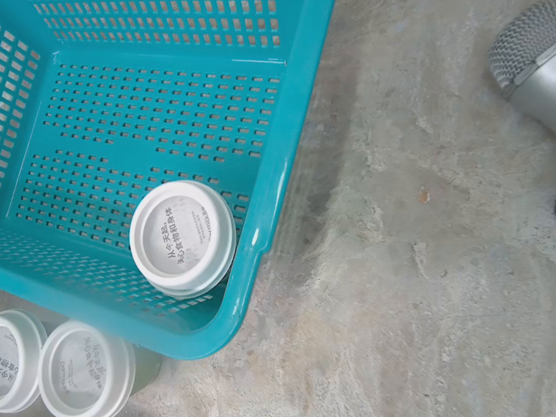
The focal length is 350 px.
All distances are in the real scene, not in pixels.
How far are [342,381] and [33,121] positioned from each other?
1.303 ft

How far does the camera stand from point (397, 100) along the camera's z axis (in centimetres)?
29.7

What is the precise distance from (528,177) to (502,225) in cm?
3.4

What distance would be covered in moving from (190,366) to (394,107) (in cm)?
25.3

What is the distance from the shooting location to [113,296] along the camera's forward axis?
20.6 cm

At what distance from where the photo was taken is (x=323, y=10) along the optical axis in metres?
0.205

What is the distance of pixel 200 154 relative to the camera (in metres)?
0.316

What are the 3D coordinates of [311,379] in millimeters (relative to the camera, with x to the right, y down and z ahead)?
(24, 120, 252)

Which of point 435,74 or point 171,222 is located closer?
point 171,222

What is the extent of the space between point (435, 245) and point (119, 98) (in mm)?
315

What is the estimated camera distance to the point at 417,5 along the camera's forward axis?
1.033ft

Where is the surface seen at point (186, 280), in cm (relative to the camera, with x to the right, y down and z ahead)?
(-5.7, 4.2, 20.5)

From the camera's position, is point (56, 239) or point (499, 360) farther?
point (56, 239)

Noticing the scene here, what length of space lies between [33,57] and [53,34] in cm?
3.2

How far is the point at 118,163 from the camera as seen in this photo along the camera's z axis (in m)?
0.330

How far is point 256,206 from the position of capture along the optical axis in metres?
0.182

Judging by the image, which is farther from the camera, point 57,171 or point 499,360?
point 57,171

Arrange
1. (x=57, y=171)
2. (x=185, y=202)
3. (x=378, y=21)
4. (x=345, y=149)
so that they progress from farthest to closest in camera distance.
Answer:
(x=57, y=171)
(x=378, y=21)
(x=345, y=149)
(x=185, y=202)

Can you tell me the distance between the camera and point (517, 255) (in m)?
0.253

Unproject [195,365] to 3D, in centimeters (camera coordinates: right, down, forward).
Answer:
(-6.9, 12.3, 26.9)

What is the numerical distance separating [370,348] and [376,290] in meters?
0.039

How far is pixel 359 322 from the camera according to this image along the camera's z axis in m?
0.257

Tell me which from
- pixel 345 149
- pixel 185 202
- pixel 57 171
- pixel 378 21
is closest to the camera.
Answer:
pixel 185 202
